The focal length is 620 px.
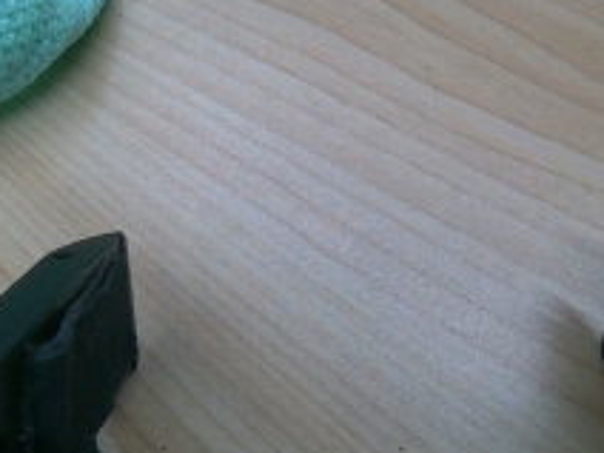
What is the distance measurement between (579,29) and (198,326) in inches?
4.18

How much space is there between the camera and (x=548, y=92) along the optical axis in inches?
5.10

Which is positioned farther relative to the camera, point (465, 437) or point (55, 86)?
point (55, 86)

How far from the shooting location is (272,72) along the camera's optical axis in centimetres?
13.4

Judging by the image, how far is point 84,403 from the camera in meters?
0.071

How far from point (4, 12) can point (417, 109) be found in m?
0.082

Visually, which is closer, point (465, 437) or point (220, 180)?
point (465, 437)

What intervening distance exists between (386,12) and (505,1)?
0.093ft

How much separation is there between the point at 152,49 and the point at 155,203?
40 millimetres

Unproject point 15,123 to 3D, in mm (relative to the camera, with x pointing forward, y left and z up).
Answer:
(129, 59, 21)

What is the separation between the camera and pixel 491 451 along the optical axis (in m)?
0.096

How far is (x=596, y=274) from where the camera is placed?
11.0 cm

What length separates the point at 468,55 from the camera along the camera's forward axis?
0.135 m

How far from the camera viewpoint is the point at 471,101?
0.423 ft

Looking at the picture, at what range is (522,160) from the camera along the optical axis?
4.78 inches

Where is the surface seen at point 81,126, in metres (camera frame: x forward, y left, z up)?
(0.128, 0.045, 0.020)

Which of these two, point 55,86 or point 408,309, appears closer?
point 408,309
